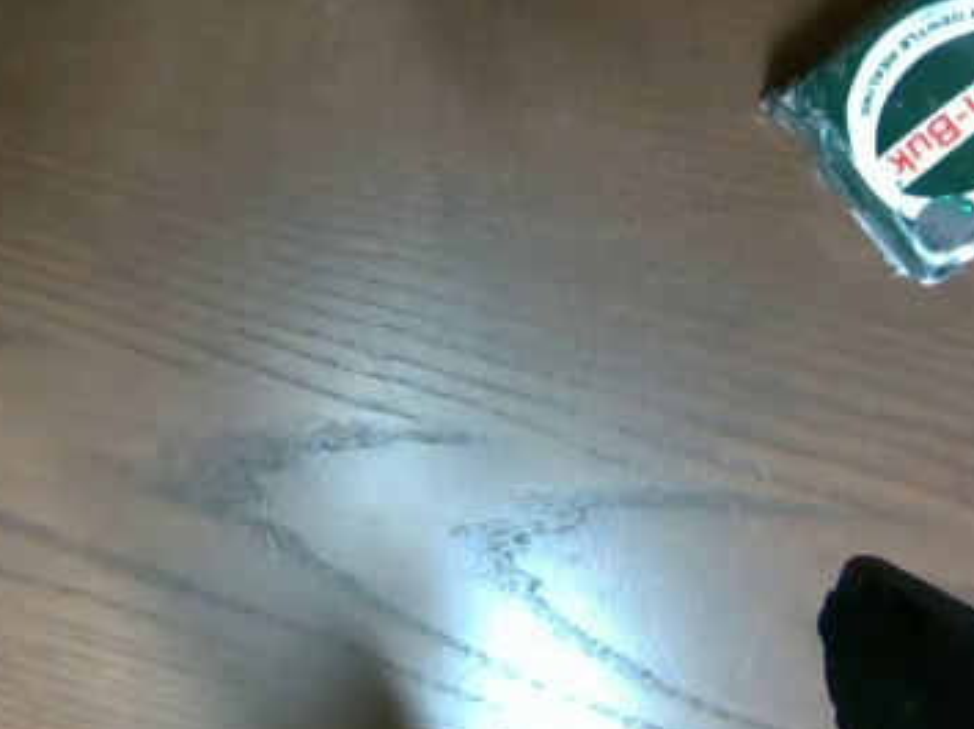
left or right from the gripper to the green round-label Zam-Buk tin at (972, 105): right
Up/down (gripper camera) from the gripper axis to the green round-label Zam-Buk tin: up
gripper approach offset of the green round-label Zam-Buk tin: 143 millimeters
